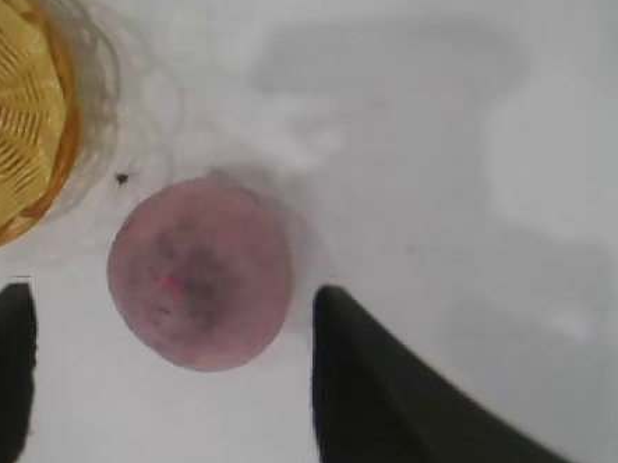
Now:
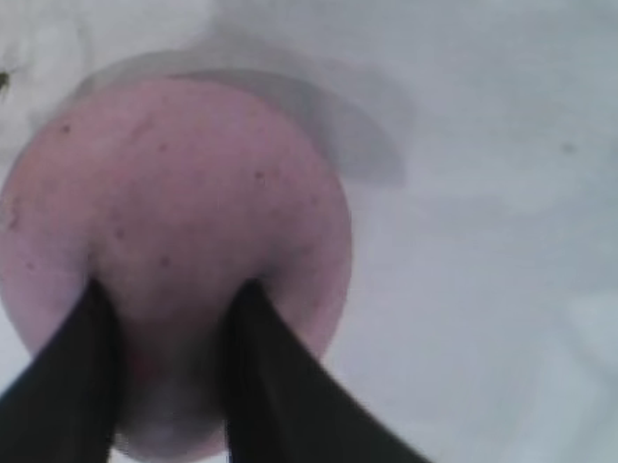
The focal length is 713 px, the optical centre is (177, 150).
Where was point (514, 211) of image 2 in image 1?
[382, 281]
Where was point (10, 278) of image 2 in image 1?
[116, 265]
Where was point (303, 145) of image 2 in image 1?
[271, 224]
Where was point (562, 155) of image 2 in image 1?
[406, 251]
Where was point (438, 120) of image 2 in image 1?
[343, 225]
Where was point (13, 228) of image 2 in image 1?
[122, 240]
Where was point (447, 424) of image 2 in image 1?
hidden
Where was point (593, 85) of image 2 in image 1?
[419, 215]
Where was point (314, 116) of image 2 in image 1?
[281, 216]
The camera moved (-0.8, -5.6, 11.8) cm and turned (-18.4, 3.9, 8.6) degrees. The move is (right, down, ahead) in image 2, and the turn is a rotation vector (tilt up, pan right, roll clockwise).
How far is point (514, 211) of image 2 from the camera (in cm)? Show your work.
Match in image 1: (382, 281)
Lens distortion: small
Without the rotation = (382, 281) rotated by (18.4, -3.9, -8.6) degrees = (330, 22)
Parallax in y = 22 - 211 = -189 px
Pixels from centre = 22 - 150 = -128 px
Depth = (focal length · move down - pixels from centre · move ahead) / parallax = (713 · (-5.6) - (-128) · 11.8) / (-189) = (-3992.8 - (-1510.4)) / (-189) = -2482.4 / (-189) = 13.1 cm
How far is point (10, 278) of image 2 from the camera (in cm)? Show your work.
Match in image 1: (116, 265)
Lens distortion: small
Without the rotation = (116, 265) rotated by (18.4, -3.9, -8.6) degrees = (67, 46)
Parallax in y = 46 - 278 = -232 px
Pixels from centre = 46 - 150 = -104 px
Depth = (focal length · move down - pixels from centre · move ahead) / parallax = (713 · (-5.6) - (-104) · 11.8) / (-232) = (-3992.8 - (-1227.2)) / (-232) = -2765.6 / (-232) = 11.9 cm
